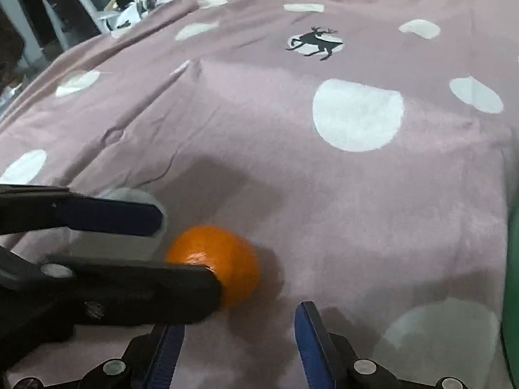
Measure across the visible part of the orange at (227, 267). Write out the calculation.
Real size ≈ 4.1 cm
Edges: (184, 232), (253, 289)
Size in pixels = sqrt((253 - 184)^2 + (289 - 232)^2) = 89 px
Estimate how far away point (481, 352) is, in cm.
8.9
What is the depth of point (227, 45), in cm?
32.8
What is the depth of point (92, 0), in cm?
97.4
